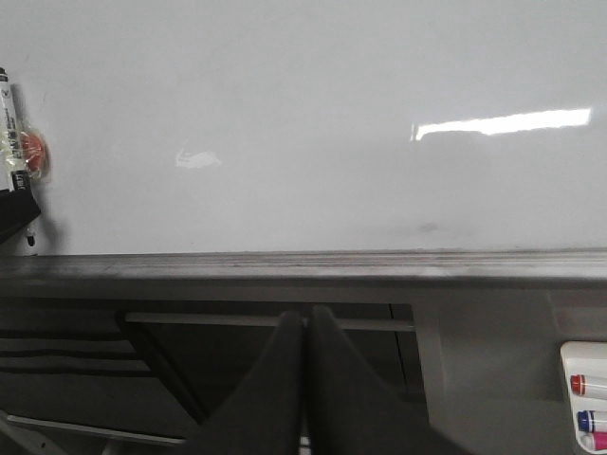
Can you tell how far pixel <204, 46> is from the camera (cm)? 32.3 centimeters
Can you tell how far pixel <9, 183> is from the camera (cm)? 39.2 centimeters
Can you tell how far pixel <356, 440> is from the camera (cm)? 6.3 centimeters
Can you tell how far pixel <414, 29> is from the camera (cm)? 27.9 centimeters
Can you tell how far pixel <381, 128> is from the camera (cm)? 29.6 centimeters
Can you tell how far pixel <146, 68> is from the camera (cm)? 33.9 centimeters
